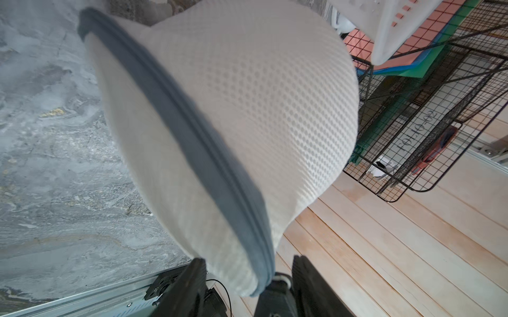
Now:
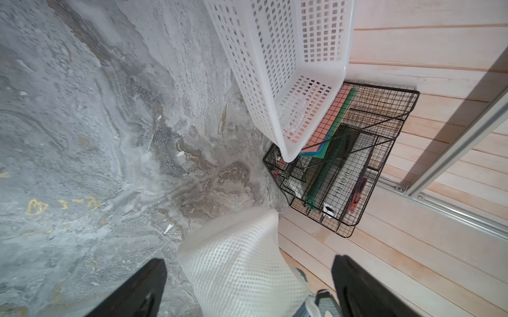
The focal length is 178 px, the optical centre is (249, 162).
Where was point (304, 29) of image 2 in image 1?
out of view
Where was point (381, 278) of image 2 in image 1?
[421, 252]
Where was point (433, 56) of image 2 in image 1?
out of view
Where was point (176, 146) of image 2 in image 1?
out of view
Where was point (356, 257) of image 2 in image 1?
[391, 226]
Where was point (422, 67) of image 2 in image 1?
out of view
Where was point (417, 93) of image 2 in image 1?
out of view
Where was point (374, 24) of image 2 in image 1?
out of view
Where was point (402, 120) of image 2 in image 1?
out of view
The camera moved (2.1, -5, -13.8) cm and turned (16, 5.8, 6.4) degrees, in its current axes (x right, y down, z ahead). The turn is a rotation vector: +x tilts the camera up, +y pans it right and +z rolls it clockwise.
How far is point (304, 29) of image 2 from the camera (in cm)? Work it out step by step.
Match in image 1: out of view, so can't triangulate
Estimated depth ≈ 35.6 cm
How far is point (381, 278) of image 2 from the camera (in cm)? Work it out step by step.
Match in image 1: (421, 252)
Lens distortion: small, but non-square pixels can throw off triangulation
Estimated depth ≈ 63.4 cm
